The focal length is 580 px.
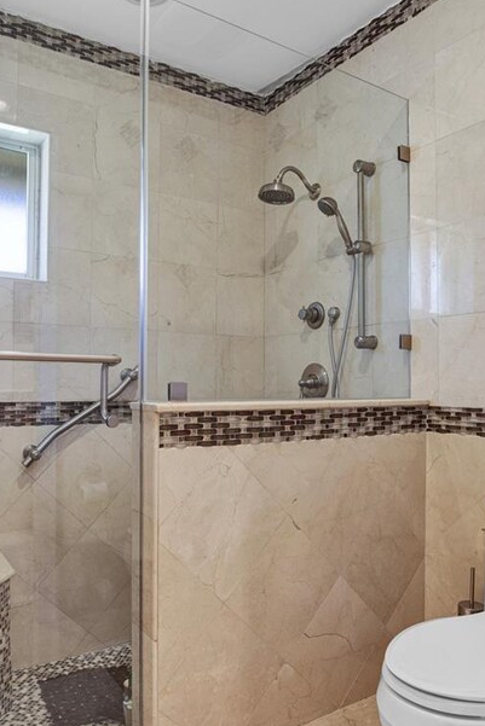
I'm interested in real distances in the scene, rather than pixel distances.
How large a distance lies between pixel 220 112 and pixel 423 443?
140 centimetres

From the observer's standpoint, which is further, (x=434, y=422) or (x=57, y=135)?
(x=434, y=422)

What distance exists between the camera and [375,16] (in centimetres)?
243

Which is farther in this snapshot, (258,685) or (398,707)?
(258,685)

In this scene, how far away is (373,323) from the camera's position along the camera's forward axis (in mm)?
2229

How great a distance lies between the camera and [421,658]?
1.26 meters

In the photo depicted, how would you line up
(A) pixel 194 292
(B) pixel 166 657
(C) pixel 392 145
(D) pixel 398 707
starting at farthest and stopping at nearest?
(C) pixel 392 145
(A) pixel 194 292
(B) pixel 166 657
(D) pixel 398 707

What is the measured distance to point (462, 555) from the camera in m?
2.04

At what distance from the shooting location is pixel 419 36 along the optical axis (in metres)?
2.28

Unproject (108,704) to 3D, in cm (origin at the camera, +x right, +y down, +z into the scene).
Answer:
(-38, 98, 159)

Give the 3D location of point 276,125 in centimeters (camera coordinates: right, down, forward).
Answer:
(12, -87, 218)

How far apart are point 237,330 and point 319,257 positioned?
0.45m

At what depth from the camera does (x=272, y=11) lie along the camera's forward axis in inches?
94.3

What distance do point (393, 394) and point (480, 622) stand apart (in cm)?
90

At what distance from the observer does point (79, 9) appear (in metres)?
1.90

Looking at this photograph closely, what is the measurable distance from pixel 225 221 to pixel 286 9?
1017 millimetres

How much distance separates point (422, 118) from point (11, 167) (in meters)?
1.50

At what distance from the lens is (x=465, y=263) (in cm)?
207

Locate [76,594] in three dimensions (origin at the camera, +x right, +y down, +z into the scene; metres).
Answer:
(-0.50, 0.71, 1.71)

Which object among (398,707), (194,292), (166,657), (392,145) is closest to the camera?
(398,707)

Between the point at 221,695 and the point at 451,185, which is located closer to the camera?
the point at 221,695

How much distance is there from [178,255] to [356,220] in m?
0.77

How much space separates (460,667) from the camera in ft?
4.03
